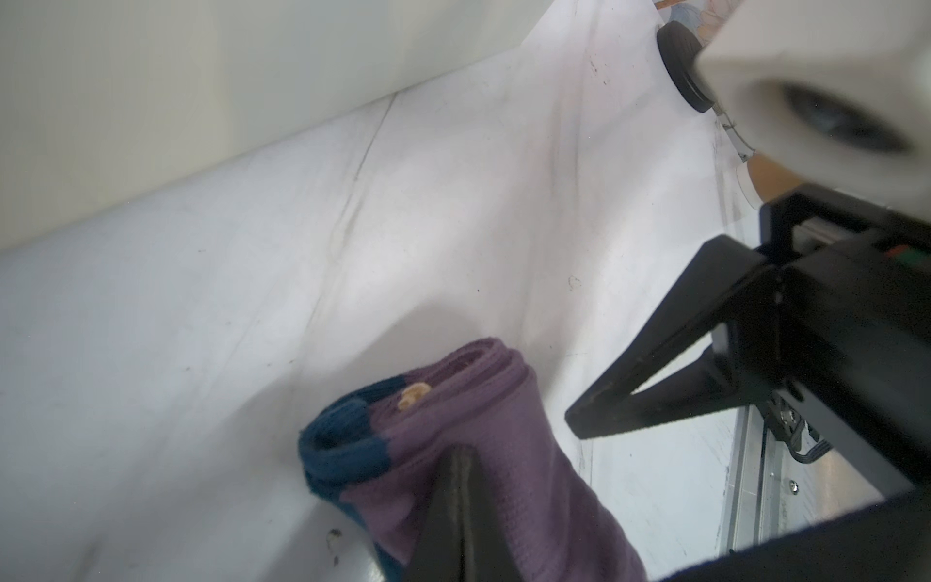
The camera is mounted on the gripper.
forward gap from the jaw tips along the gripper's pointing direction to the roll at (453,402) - 0.8 cm
